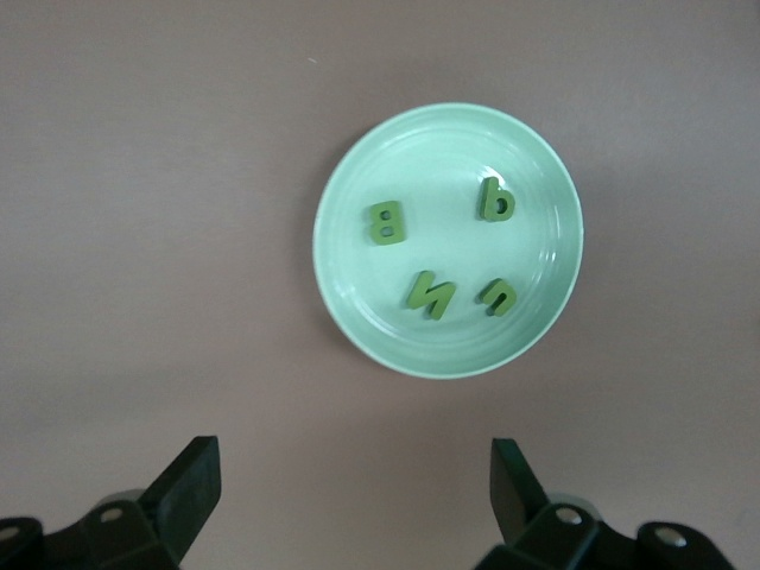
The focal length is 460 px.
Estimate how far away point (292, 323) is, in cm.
35.9
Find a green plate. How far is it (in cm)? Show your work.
Location: (431, 159)
Edge pixels: (448, 103), (448, 378)
Apparent size = 378 - 103 = 275 px
True size: about 20.0 cm
Depth = focal length * true size / apparent size = 460 * 20.0 / 275 = 33.5 cm
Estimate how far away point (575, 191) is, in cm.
33.5
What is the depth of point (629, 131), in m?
0.362
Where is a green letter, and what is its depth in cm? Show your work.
Location: (423, 293)
Edge pixels: (413, 286), (448, 303)
Apparent size = sqrt((448 - 413)^2 + (303 - 286)^2) = 39 px
True size: about 3.1 cm
Depth = focal length * true size / apparent size = 460 * 3.1 / 39 = 36.6 cm
